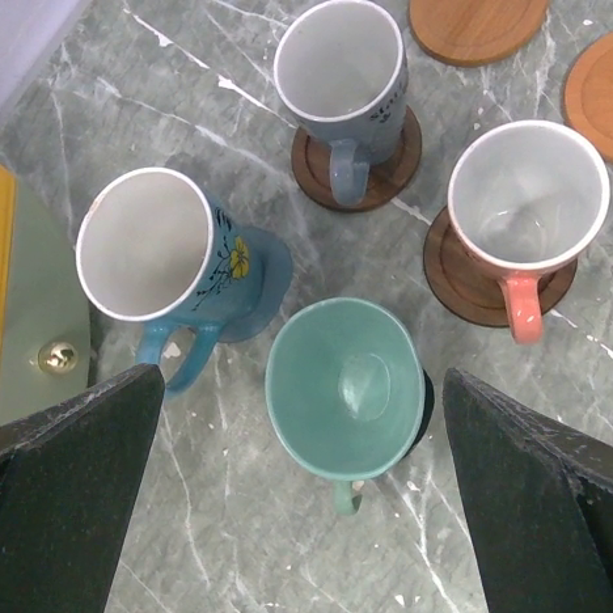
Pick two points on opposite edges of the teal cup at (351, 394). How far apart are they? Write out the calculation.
Physical size ≈ 9.3 cm
Edge pixels: (290, 320), (401, 456)
Apparent size = √((401 - 290)² + (456 - 320)²) = 176 px
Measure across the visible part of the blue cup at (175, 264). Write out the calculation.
Physical size ≈ 8.1 cm
Edge pixels: (110, 315), (233, 220)
Apparent size = √((233 - 110)² + (315 - 220)²) = 155 px
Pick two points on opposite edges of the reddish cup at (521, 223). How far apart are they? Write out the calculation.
Physical size ≈ 6.5 cm
Edge pixels: (450, 184), (578, 254)
Apparent size = √((578 - 450)² + (254 - 184)²) = 146 px
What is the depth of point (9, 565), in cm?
8.2
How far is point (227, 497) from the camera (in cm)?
34.4
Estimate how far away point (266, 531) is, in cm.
33.4
